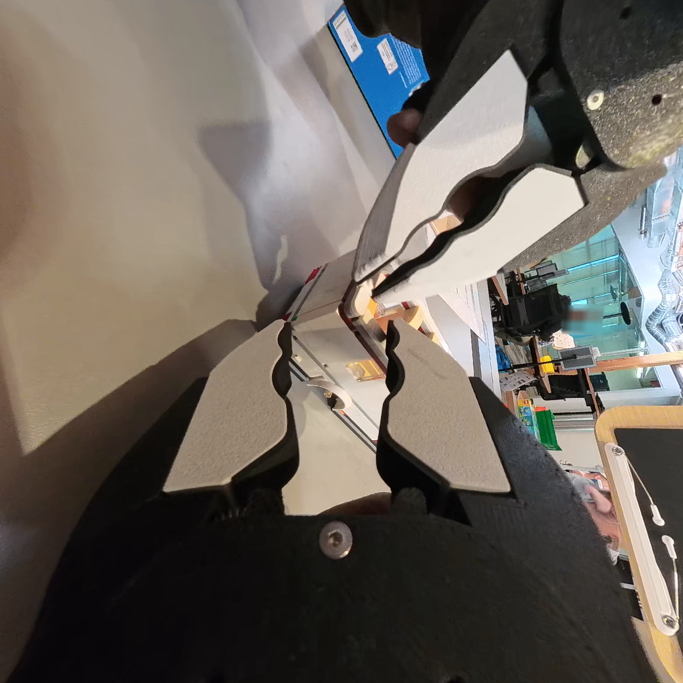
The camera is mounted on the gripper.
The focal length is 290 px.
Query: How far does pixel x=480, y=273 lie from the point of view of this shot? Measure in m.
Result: 0.126 m
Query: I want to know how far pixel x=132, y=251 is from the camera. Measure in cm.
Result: 12.1 cm
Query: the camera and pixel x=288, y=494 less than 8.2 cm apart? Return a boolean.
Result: false
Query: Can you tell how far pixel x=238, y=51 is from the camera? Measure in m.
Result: 0.199 m
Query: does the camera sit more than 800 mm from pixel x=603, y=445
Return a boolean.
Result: false
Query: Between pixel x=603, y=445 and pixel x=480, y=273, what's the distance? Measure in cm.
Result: 51.0 cm
